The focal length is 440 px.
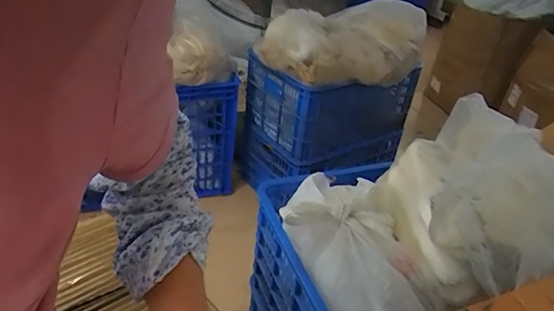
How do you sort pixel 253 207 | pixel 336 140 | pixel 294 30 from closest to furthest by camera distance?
1. pixel 294 30
2. pixel 336 140
3. pixel 253 207

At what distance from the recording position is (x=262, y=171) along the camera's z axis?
1.678 m

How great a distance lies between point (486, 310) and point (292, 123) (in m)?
1.033

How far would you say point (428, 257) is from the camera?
2.411 feet

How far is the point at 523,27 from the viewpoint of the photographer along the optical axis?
2264 millimetres

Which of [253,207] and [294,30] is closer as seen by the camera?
[294,30]

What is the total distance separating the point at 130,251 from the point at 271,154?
1.308 m

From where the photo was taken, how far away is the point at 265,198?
3.027 feet

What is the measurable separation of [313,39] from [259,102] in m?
0.403

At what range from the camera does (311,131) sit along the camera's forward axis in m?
1.446

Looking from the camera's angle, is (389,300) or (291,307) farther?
(291,307)

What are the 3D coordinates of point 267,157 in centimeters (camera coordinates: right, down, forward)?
(-3.7, 0.8, 166.1)

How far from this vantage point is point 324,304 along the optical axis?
0.710 meters

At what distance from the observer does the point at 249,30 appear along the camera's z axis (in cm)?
182.3

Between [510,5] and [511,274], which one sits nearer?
[511,274]

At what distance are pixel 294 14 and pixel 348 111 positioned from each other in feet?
1.207

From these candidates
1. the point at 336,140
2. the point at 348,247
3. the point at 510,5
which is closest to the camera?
the point at 348,247

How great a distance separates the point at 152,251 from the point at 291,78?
1105 millimetres

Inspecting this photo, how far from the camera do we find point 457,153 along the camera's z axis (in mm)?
810

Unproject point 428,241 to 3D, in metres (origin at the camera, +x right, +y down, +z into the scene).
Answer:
(0.253, 0.143, 0.734)

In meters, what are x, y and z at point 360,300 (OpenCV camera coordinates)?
(0.135, 0.234, 0.703)

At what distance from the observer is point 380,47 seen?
1.461 metres

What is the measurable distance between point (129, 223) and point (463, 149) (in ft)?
2.157
